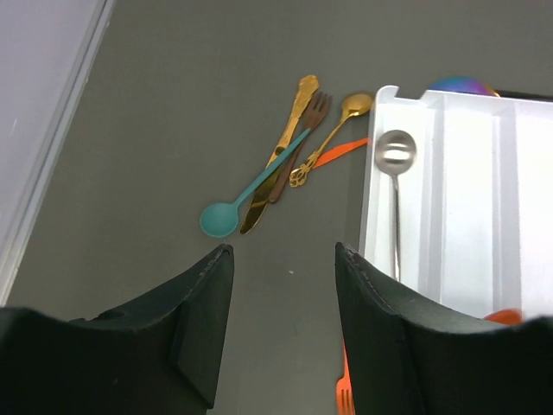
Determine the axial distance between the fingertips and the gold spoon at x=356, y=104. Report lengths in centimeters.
29.4 centimeters.
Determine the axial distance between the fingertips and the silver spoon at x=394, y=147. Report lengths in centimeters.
22.1 centimeters.
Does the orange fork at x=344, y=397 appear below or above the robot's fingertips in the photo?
Below.
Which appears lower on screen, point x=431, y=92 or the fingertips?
The fingertips.
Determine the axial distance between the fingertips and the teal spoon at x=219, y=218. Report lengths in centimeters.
16.0 centimeters.
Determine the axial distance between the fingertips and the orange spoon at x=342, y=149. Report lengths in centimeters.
24.3 centimeters.
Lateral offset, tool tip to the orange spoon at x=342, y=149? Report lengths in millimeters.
Right by 72 millimeters.
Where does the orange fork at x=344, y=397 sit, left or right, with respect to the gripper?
Right.
